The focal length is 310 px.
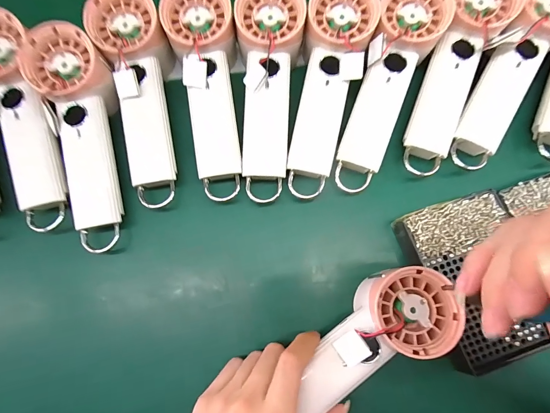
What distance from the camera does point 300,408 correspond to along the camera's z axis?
0.21 meters

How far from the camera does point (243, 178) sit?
28.7cm

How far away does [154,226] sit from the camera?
0.951 ft

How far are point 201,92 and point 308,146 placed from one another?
0.358 ft

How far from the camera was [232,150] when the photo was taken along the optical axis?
0.951ft

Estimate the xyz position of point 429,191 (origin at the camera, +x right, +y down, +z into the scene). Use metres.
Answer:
(0.146, -0.013, 0.300)

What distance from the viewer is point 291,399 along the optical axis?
0.19 m

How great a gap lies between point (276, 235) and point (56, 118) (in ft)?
0.74

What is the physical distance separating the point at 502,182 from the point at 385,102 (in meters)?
0.13

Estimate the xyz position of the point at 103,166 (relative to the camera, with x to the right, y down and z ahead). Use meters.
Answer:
(-0.155, -0.036, 0.280)

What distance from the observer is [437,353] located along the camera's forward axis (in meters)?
0.21

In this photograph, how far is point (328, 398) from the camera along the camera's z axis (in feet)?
0.72

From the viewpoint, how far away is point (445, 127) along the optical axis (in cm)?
29.7

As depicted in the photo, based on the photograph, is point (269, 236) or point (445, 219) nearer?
point (445, 219)

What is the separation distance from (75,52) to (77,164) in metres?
0.10

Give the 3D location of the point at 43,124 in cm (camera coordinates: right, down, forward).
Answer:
(-21.2, -7.5, 28.3)

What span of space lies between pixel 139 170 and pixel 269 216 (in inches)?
5.03

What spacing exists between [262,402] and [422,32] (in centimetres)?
33.0

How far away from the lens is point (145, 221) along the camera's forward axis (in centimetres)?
29.1

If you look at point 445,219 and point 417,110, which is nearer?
point 445,219
